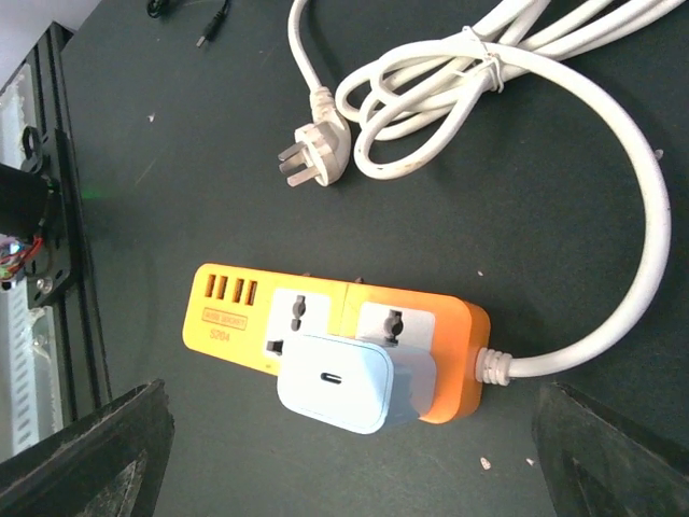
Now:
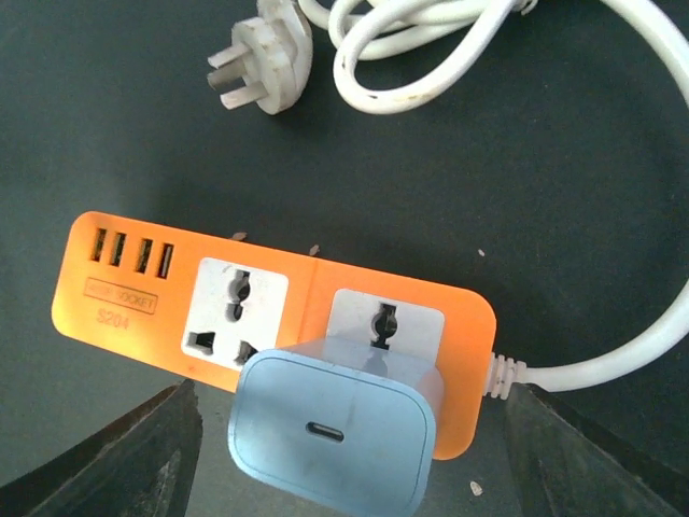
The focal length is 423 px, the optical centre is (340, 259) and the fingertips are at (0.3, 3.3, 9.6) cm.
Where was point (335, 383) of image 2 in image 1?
[337, 347]
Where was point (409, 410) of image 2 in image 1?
[378, 360]
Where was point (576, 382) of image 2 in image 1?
[552, 367]
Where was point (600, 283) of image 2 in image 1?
[574, 290]
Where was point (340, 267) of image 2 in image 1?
[364, 287]
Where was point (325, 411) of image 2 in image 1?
[332, 365]
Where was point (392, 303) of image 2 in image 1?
[399, 309]
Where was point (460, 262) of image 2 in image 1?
[464, 281]
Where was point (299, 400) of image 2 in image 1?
[317, 359]
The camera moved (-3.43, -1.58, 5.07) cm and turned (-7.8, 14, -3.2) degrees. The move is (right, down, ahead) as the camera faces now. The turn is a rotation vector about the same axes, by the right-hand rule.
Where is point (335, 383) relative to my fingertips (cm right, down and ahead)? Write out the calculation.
Match in image 1: (337, 347)
Lens distortion: small
With the camera's turn undone = (337, 347) rotated by (7.8, -14, 3.2) degrees = (229, 287)
Shift in x = 229 - 335 = -106 px
Pixels from centre = 229 - 340 = -111 px
Depth = (focal length * move right - pixels from centre * move ahead) / shift = (423 * (-3.43) - (-111) * 5.07) / (-106) = (-1450.89 - (-562.77)) / (-106) = -888.12 / (-106) = 8.4 cm
Right of the camera = (x - centre x) * depth / focal length = (335 - 340) * 8.4 / 423 = -0.1 cm
Down from the camera = (y - centre y) * depth / focal length = (383 - 259) * 8.4 / 423 = 2.5 cm
Offset = (right, down, depth) - fingertips = (-0.1, 2.5, 8.4) - (0.3, 3.3, 9.6) = (-0.4, -0.8, -1.2) cm
Between the fingers? maybe
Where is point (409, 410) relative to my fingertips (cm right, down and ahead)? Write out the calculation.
Match in image 1: (378, 360)
Lens distortion: small
With the camera's turn undone = (378, 360) rotated by (7.8, -14, 3.2) degrees = (270, 300)
Shift in x = 270 - 409 = -139 px
Pixels from centre = 270 - 340 = -70 px
Depth = (focal length * move right - pixels from centre * move ahead) / shift = (423 * (-3.43) - (-70) * 5.07) / (-139) = (-1450.89 - (-354.9)) / (-139) = -1095.99 / (-139) = 7.9 cm
Right of the camera = (x - centre x) * depth / focal length = (409 - 340) * 7.9 / 423 = 1.3 cm
Down from the camera = (y - centre y) * depth / focal length = (410 - 259) * 7.9 / 423 = 2.8 cm
Offset = (right, down, depth) - fingertips = (1.3, 2.8, 7.9) - (0.3, 3.3, 9.6) = (1.0, -0.5, -1.7) cm
Between the fingers? maybe
